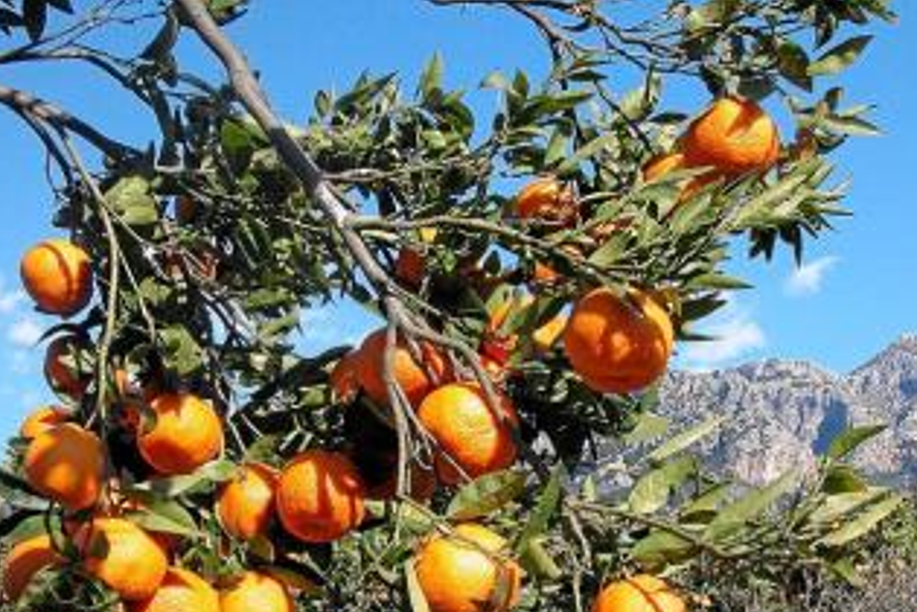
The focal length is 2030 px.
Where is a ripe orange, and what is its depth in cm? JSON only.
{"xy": [618, 339], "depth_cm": 140.8}
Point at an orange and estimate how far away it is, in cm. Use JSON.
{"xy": [732, 138], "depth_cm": 146.7}
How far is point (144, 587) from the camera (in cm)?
143.5
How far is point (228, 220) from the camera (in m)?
1.542
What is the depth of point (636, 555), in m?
1.410
